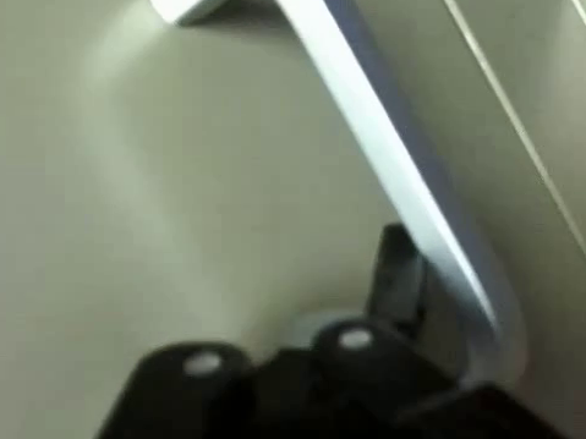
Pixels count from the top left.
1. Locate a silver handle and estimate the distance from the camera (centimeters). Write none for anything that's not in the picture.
(371, 98), 14 cm
